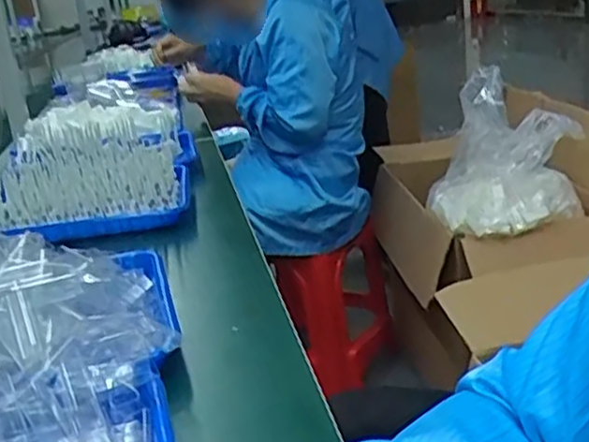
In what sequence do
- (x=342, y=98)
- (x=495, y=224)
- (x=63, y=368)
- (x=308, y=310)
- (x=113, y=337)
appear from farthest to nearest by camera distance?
(x=308, y=310) → (x=342, y=98) → (x=495, y=224) → (x=113, y=337) → (x=63, y=368)

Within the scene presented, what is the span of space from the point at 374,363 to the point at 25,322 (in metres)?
1.501

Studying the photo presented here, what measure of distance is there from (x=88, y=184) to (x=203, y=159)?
24.5cm

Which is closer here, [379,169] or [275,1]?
[275,1]

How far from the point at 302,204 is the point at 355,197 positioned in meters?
0.179

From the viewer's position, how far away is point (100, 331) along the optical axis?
0.554 meters

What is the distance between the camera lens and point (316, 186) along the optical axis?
165.1 centimetres

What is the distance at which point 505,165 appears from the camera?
4.472ft

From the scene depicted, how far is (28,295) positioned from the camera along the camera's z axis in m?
0.539

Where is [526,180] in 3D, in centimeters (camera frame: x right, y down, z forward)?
(44.0, -7.7, 135.4)

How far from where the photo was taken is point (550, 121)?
52.96 inches

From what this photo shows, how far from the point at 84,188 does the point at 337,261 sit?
934mm

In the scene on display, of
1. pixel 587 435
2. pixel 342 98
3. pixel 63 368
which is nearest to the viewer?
pixel 587 435

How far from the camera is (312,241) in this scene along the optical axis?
1.711 meters

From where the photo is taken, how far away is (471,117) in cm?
135.0

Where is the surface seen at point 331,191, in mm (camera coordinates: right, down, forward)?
(87, -69, 1671)

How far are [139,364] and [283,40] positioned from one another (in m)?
1.014

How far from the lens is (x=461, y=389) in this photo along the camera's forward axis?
0.424 m

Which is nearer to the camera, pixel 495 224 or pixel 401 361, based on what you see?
pixel 495 224

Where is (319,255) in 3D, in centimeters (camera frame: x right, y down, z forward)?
(6.4, 8.6, 180.8)

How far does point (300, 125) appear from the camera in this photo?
1516mm

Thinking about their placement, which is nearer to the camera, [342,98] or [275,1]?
[275,1]

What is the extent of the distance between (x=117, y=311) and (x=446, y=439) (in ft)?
1.088
